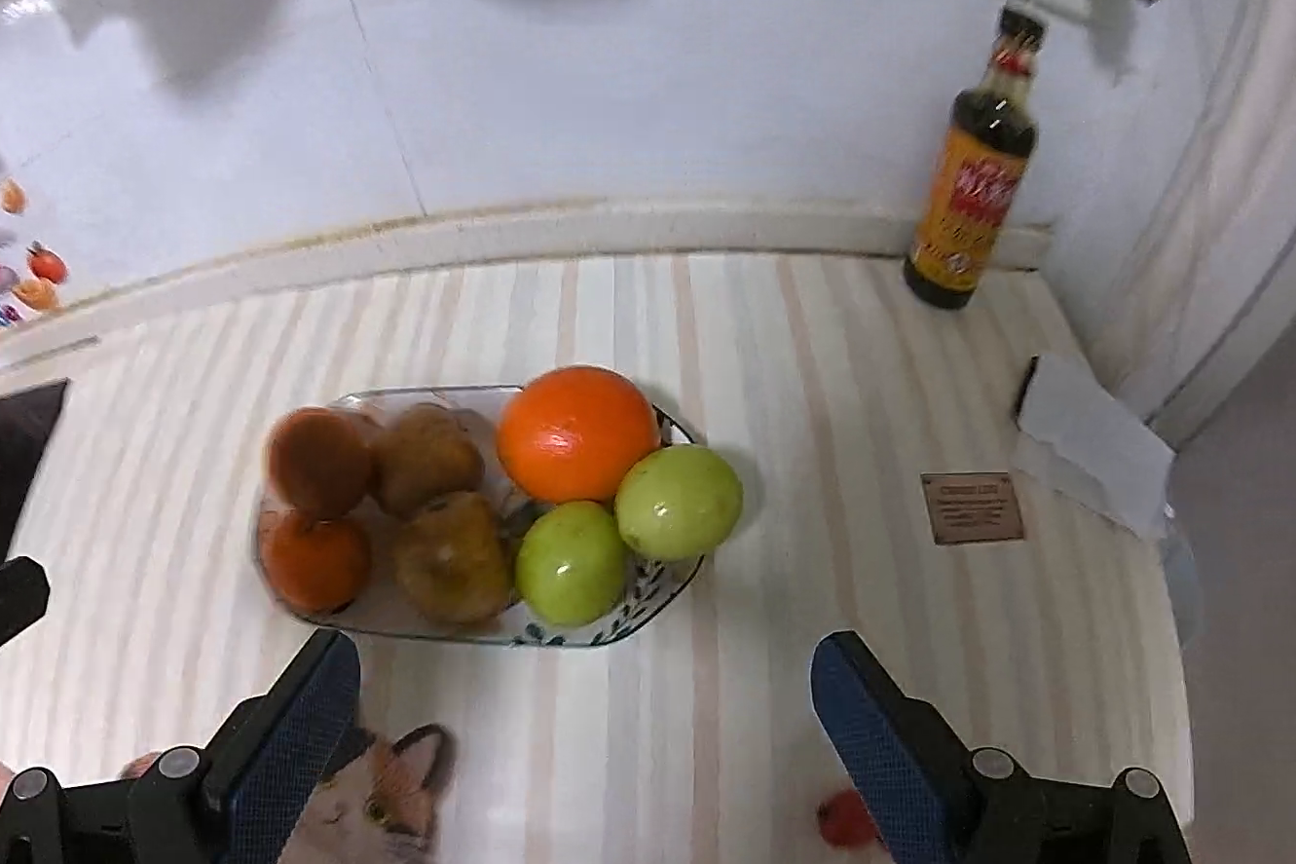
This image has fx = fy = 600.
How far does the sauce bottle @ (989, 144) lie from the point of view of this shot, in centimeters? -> 27.5 centimeters
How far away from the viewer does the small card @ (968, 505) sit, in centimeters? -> 32.6 centimeters
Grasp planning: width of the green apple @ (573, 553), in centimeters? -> 5.1 centimeters
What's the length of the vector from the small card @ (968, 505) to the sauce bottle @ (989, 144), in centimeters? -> 23.3 centimeters
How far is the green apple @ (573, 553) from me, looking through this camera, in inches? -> 10.8 inches
